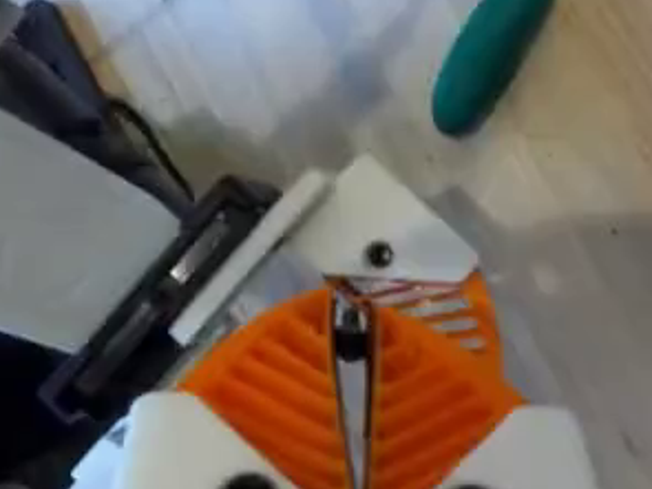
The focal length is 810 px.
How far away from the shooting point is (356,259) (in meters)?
0.258

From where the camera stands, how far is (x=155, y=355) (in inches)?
10.64

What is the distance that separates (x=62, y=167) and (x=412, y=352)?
0.377ft

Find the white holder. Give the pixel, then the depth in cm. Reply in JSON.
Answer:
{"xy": [370, 233], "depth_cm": 25.8}

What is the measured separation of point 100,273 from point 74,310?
0.015 metres

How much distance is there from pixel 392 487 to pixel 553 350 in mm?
297

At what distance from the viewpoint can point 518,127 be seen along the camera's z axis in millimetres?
418

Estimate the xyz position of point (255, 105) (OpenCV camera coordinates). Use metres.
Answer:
(-0.039, -0.077, 0.456)

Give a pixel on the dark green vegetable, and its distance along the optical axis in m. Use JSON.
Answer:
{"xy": [489, 45], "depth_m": 0.389}

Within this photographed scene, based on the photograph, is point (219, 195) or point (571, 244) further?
point (571, 244)

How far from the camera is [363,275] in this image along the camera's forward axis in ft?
0.849

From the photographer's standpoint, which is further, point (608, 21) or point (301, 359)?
point (608, 21)

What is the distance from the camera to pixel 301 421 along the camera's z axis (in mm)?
155

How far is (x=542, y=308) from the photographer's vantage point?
41.7 cm

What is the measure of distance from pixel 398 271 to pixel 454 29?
0.211 metres

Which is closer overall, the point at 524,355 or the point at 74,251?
the point at 74,251

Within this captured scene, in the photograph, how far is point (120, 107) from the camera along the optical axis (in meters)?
0.476

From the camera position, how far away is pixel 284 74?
45.1cm

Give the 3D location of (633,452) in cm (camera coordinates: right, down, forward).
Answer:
(15.8, 10.7, 40.7)

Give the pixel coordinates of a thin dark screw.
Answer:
(352, 333)
